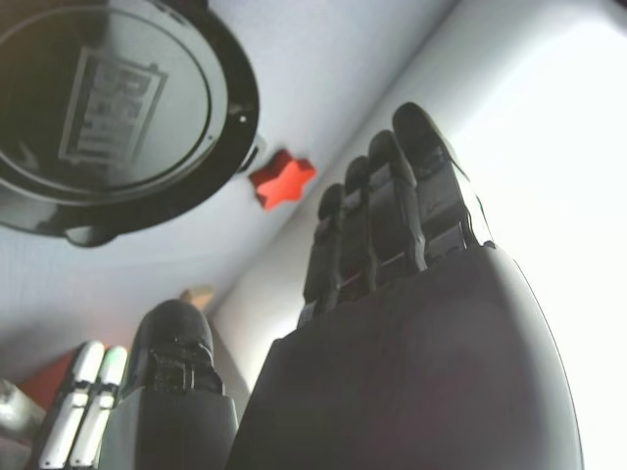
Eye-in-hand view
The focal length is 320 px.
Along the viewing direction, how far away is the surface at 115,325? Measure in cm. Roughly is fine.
34 centimeters

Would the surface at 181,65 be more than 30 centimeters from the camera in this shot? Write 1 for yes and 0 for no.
0

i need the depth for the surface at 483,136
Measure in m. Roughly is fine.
0.26 meters

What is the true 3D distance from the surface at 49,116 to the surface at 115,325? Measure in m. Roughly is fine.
0.26 meters

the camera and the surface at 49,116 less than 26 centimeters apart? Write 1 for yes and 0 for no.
1

